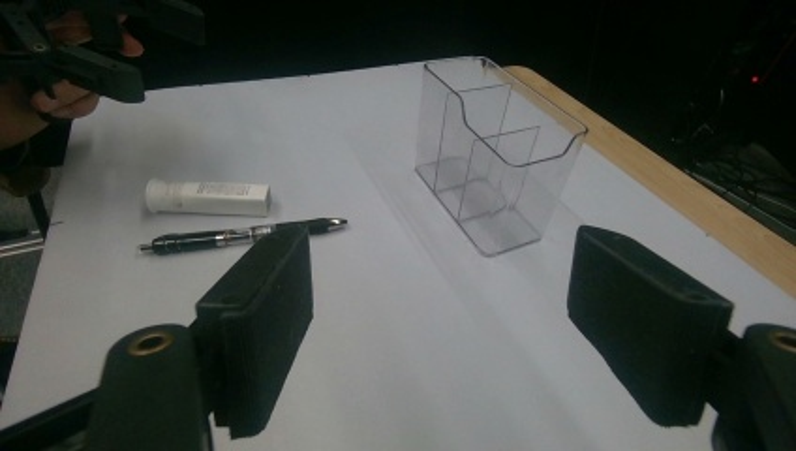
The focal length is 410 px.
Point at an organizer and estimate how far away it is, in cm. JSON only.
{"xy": [498, 138], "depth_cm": 29.7}
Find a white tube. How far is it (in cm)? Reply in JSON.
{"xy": [211, 198], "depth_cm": 31.5}
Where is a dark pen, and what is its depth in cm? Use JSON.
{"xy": [175, 243], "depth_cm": 29.3}
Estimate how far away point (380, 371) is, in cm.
24.3
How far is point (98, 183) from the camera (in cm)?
34.5
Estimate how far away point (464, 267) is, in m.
0.308
